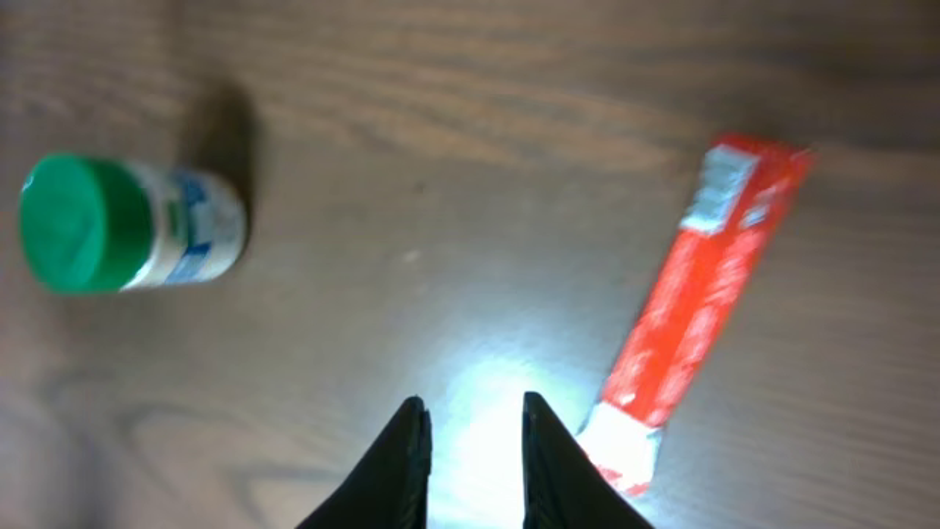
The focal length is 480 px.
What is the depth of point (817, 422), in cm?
18.5
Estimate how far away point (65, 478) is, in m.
0.372
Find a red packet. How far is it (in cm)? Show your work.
Position in the image: (752, 177)
Edges: (653, 291), (722, 326)
Apparent span = sqrt((722 - 653)^2 + (326 - 291)^2) = 77 px
Real span: about 2.9 cm
Distance from the camera = focal length * real span / apparent span = 480 * 2.9 / 77 = 18.1 cm
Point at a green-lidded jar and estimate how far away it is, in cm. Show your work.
Position in the image: (128, 227)
Edges: (133, 163), (133, 287)
Apparent span = 287 - 163 = 124 px
Real span: about 6.1 cm
Distance from the camera = focal length * real span / apparent span = 480 * 6.1 / 124 = 23.6 cm
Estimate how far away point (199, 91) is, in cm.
29.9
